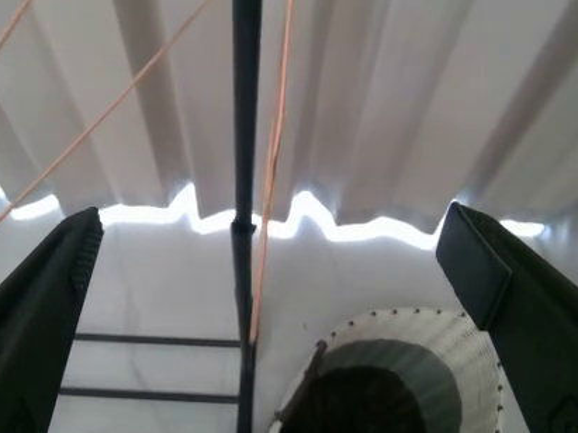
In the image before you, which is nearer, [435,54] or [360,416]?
[435,54]

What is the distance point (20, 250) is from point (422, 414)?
113.9cm

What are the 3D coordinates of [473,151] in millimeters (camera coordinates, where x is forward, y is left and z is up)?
(1090, -415, 149)

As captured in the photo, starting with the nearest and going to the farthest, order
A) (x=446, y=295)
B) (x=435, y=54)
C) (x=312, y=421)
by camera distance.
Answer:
(x=435, y=54), (x=312, y=421), (x=446, y=295)

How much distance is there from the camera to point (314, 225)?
1.358m

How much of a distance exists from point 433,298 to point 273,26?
87.6cm

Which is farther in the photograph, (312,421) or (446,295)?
(446,295)

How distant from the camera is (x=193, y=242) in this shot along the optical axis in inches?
51.11

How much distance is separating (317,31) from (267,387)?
830 millimetres

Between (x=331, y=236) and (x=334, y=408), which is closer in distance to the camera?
(x=334, y=408)

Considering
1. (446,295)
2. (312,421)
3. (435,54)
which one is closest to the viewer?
(435,54)

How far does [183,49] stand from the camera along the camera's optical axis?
2.677ft

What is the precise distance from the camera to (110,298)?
3.958ft

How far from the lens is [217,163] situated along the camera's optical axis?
109.6 cm

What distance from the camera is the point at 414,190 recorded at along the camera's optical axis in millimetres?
1226

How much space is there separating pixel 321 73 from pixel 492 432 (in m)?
0.678

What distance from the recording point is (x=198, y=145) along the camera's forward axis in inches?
40.58

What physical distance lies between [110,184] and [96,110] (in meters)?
0.276

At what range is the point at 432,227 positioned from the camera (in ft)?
4.419

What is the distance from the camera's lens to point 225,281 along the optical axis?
4.137 ft

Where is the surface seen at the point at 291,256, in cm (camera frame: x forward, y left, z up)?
(131.5, -0.4, -11.5)

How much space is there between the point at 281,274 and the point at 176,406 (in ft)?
1.470

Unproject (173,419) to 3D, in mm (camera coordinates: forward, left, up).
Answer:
(1072, 283, -499)
